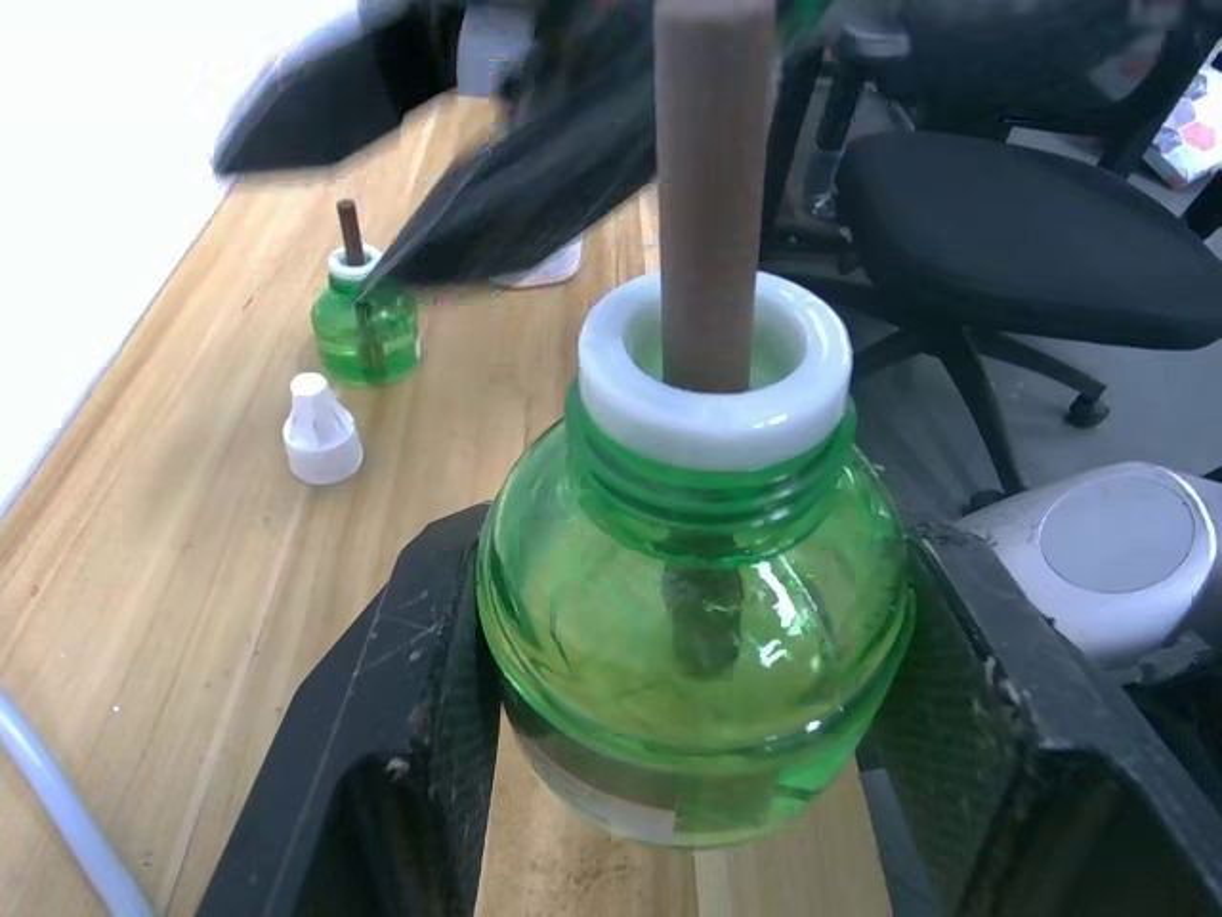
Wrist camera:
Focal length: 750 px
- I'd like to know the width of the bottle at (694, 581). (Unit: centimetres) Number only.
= 4.3
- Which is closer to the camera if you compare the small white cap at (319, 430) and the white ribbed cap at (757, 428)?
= white ribbed cap
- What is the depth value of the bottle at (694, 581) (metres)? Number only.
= 0.064
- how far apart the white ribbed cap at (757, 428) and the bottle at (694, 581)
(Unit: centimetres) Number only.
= 1.5
